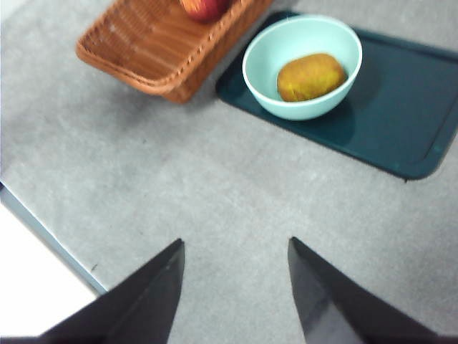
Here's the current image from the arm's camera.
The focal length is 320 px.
If every pixel's y were replaced by height minus y, which side would the golden fruit land on, left or right?
(A) right
(B) left
(A)
Would the bowl near 300,108 have to move leftward in the picture to reach its centre?
(A) no
(B) yes
(B)
